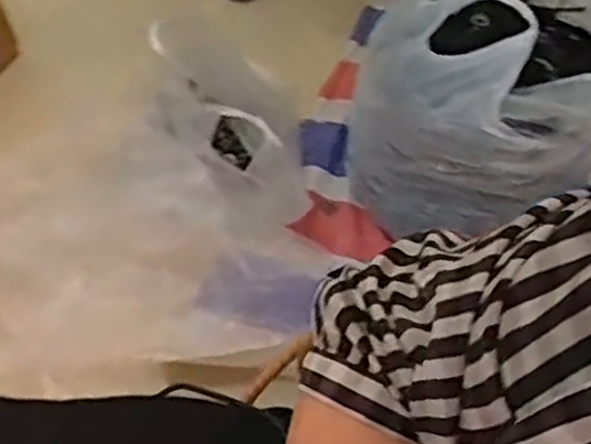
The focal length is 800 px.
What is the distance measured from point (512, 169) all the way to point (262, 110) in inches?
13.16

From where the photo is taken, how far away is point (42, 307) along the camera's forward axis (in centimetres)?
100.1

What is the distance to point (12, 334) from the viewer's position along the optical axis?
0.99m

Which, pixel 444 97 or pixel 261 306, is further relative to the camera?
pixel 261 306

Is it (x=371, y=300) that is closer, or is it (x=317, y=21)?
(x=371, y=300)

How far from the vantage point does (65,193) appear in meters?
1.00

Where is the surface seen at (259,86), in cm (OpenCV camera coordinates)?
(-4.7, -17.6, 103.7)

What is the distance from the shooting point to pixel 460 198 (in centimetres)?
93.7

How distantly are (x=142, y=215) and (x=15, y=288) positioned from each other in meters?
0.19

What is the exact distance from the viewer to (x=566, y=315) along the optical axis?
289mm

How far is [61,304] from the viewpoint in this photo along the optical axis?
0.96m

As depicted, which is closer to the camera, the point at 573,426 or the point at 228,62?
the point at 573,426

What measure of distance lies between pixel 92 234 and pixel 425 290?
2.337 ft

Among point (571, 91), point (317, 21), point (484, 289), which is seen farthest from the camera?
point (317, 21)

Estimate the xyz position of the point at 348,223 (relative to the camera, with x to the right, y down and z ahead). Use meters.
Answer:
(0.068, 0.001, 1.028)

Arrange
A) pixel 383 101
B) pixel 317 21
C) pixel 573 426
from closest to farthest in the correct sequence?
pixel 573 426 → pixel 383 101 → pixel 317 21

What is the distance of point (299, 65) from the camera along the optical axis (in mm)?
1349

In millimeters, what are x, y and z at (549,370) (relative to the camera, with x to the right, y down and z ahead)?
(94, 55, 296)

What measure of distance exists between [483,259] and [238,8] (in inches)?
41.97

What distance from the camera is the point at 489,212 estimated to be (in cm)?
94.9

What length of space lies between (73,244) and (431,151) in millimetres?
467

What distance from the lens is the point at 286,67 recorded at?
1.36m

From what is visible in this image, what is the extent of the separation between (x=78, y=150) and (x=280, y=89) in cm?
28.0
